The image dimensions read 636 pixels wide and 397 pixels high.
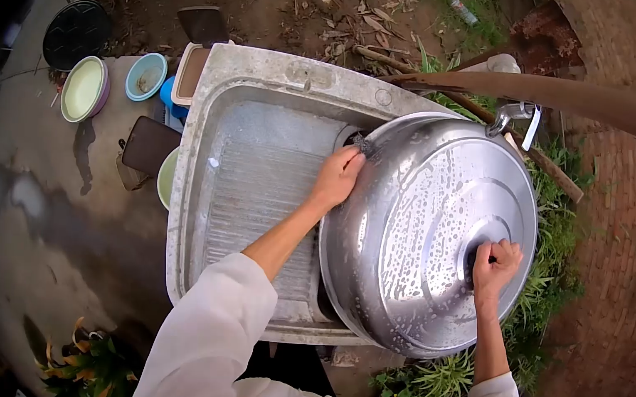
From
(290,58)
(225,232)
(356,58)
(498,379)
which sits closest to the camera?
(498,379)

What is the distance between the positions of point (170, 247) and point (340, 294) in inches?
13.26

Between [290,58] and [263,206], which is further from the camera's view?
[263,206]

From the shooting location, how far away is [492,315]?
1.037 feet

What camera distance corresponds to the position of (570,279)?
97.8 centimetres

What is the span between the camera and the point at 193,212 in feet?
1.521

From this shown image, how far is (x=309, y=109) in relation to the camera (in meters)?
0.518

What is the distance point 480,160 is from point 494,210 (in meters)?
0.095

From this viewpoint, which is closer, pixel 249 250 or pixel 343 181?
pixel 249 250

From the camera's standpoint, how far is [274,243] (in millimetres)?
345

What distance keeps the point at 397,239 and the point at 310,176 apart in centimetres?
24.2

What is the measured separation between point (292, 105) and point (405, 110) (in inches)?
9.18

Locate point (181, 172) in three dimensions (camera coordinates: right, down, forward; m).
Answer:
(-0.248, -0.050, 0.417)

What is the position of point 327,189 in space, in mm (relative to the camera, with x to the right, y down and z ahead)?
(15, -14, 410)

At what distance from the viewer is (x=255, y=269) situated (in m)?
0.309

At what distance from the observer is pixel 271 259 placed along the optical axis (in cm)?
34.2

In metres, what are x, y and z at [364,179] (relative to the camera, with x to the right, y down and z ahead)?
(0.074, -0.031, 0.405)

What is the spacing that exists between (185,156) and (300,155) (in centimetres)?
23.7

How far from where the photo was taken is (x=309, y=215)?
1.273 feet

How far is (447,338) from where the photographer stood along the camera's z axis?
15.99 inches

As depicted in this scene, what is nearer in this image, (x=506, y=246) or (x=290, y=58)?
(x=506, y=246)

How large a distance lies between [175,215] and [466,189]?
1.680 feet

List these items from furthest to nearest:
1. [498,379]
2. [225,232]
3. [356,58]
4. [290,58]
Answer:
[356,58]
[225,232]
[290,58]
[498,379]
